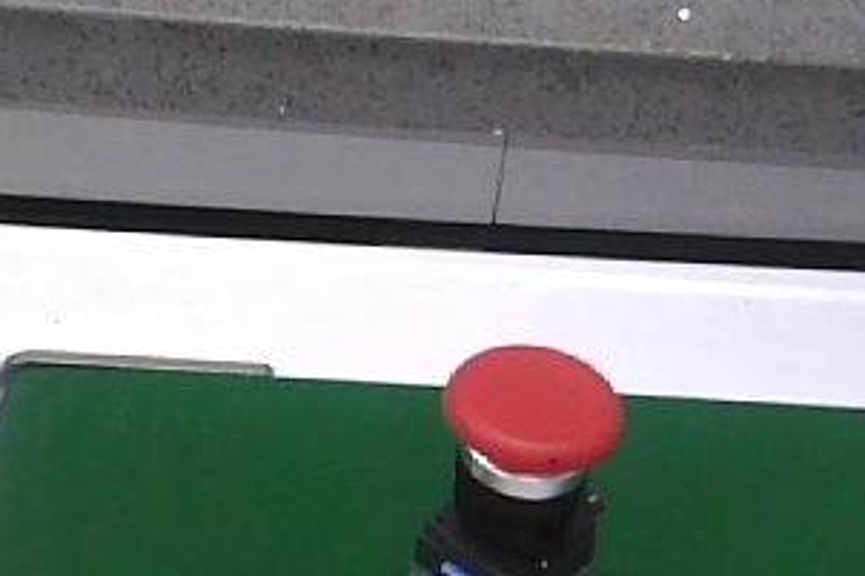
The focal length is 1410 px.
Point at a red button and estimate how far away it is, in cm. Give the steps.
Position in the image: (525, 405)
Endpoints: (445, 411), (622, 411)
Apparent size = 622 - 445 = 177 px
Actual size ≈ 3.8 cm
Depth = focal length · actual size / apparent size = 1410 · 3.8 / 177 = 30.3 cm
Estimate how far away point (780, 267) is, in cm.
59.6
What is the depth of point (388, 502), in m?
0.380
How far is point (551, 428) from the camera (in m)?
0.291
